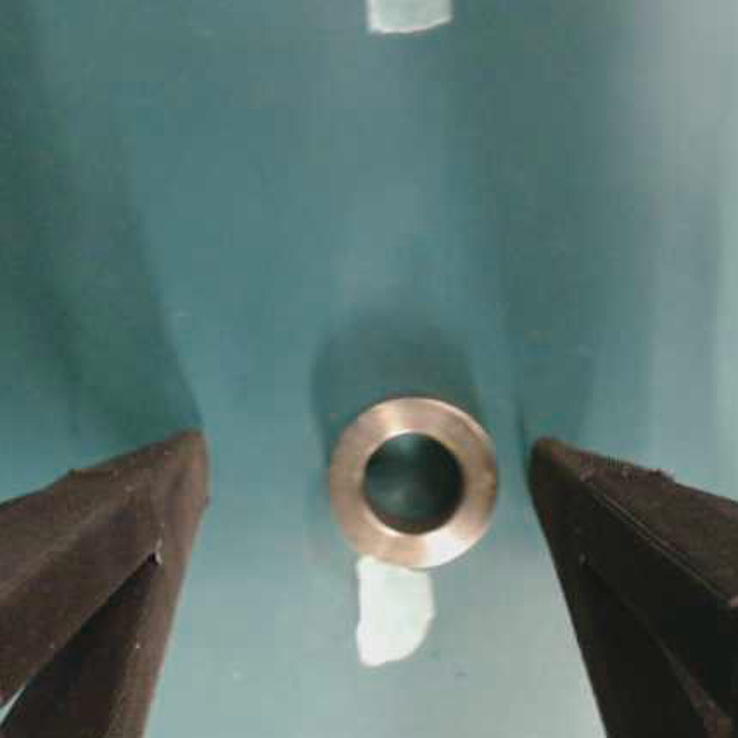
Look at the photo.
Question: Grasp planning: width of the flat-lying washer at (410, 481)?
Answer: About 24mm across.

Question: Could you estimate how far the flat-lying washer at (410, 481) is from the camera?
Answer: Roughly 168mm.

